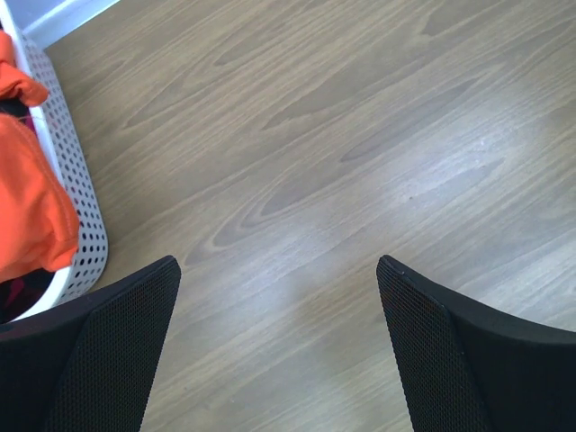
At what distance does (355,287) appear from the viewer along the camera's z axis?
0.335 meters

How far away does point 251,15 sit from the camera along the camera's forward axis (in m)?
0.386

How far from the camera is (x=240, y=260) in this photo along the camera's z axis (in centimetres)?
35.2

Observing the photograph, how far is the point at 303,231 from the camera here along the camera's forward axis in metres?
0.348

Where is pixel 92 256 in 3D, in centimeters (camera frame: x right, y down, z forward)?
(-18.6, 3.3, 32.8)

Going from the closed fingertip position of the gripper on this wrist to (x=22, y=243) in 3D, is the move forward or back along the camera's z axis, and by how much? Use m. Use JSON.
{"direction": "forward", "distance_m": 0.095}

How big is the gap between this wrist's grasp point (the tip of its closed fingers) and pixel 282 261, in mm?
198

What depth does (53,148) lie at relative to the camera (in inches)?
11.92

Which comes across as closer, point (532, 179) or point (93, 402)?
point (93, 402)

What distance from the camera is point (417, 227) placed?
335 mm

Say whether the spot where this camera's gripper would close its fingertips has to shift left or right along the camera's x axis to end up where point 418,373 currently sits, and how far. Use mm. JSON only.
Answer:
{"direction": "right", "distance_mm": 44}

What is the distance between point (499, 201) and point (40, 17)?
21.92 inches

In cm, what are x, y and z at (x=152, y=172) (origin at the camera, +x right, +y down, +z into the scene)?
(-14.8, -5.2, 37.6)

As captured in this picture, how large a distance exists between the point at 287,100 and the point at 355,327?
238 mm

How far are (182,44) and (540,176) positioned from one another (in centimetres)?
39.5

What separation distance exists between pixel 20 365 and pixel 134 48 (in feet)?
1.392

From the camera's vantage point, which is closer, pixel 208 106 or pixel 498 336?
pixel 498 336

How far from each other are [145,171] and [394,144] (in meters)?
0.262

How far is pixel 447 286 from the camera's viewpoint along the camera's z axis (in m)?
0.325

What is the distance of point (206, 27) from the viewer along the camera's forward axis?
0.391m

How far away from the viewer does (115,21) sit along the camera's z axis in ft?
1.336

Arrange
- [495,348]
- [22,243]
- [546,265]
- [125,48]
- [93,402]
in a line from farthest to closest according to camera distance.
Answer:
[125,48] → [546,265] → [22,243] → [93,402] → [495,348]

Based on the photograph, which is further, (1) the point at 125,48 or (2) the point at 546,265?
(1) the point at 125,48

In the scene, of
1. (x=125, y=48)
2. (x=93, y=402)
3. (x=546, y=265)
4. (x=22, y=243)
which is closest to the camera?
(x=93, y=402)

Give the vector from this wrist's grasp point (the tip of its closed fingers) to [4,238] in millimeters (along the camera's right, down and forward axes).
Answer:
(-192, -5, 90)

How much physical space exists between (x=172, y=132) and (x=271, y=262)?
0.177m

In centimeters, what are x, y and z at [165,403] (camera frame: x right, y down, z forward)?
(-12.3, 17.9, 34.2)
